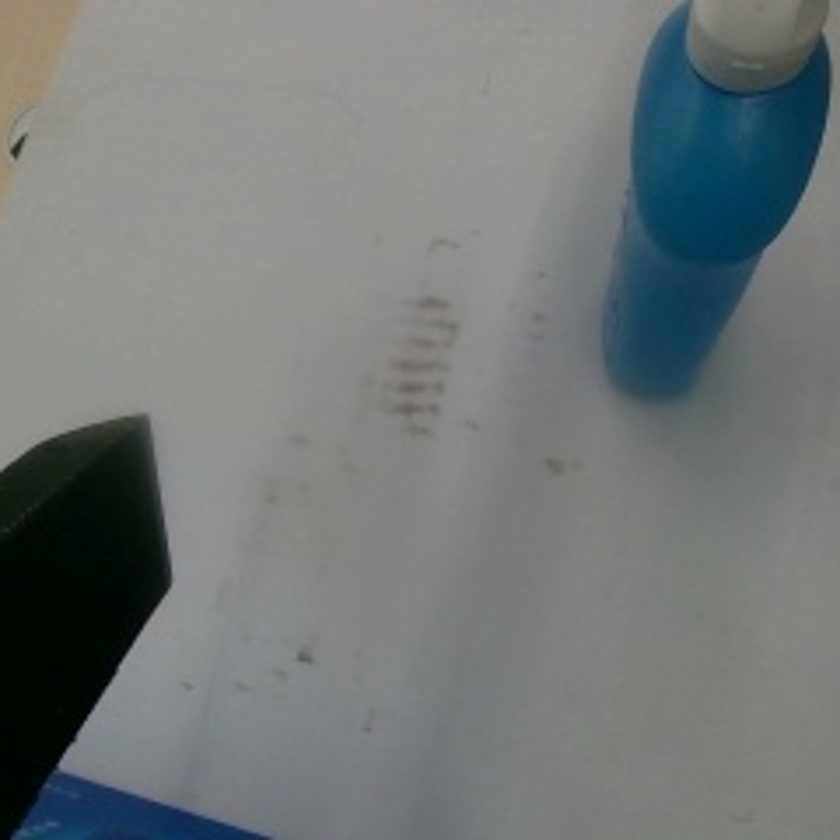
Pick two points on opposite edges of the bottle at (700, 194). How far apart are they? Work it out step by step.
True span ≈ 4.5 cm
Opposite edges: (631, 184), (791, 207)
Apparent span = √((791 - 631)² + (207 - 184)²) = 162 px
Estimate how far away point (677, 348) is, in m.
0.298
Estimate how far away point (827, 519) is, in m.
0.334
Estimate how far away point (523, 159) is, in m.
0.401
